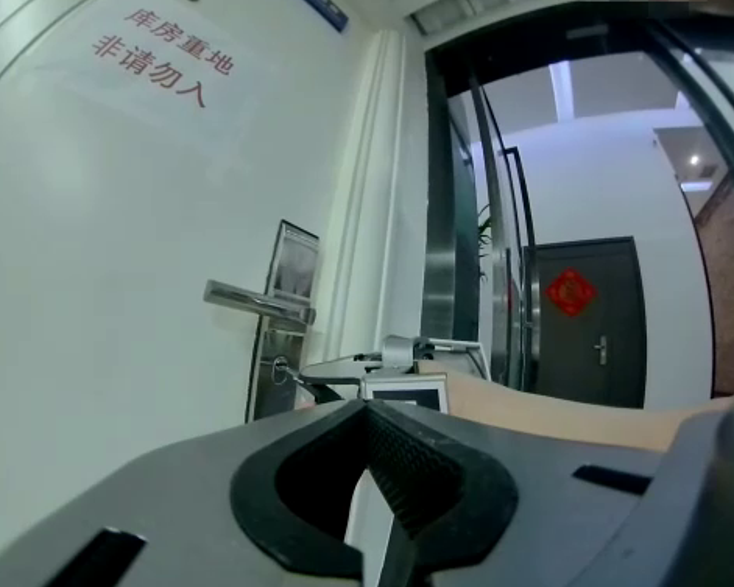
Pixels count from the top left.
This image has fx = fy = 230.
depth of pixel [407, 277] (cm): 50.8
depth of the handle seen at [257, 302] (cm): 23.4
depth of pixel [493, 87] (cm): 311.5
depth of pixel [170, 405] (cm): 19.1
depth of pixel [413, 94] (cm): 65.3
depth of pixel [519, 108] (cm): 289.2
